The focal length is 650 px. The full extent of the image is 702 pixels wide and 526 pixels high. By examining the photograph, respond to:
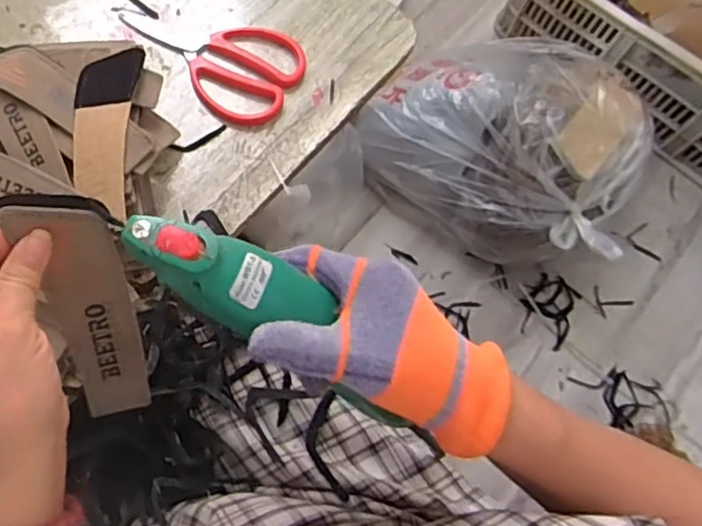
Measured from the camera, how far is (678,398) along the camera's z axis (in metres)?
1.154

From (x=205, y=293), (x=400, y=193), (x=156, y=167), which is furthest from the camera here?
(x=400, y=193)

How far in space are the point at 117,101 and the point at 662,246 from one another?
1021mm

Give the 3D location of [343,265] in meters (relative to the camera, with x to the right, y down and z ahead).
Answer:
(-0.007, 0.000, 0.361)

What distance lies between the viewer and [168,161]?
0.545 meters

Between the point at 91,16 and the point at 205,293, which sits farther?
the point at 91,16

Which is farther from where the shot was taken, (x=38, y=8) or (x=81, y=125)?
(x=38, y=8)

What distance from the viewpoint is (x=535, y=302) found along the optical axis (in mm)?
1163

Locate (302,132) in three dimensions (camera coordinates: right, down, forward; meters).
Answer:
(-0.046, -0.117, 0.576)

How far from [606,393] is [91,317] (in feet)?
3.108

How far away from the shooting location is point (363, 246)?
1.140m

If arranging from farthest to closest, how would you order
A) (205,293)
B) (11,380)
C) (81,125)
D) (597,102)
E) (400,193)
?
(400,193) > (597,102) > (81,125) > (205,293) > (11,380)

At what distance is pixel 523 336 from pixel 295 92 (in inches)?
26.78

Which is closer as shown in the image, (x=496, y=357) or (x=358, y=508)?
(x=496, y=357)

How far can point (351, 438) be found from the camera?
1.709ft

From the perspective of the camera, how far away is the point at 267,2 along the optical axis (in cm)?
62.4

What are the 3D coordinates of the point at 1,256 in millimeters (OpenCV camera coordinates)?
(-175, -2, 300)

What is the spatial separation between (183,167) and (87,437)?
23.1 cm

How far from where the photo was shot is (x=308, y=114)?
584mm

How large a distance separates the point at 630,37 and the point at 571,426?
0.964 metres

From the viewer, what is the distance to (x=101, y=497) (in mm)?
497

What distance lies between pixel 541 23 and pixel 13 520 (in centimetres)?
124.2

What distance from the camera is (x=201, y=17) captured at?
606mm
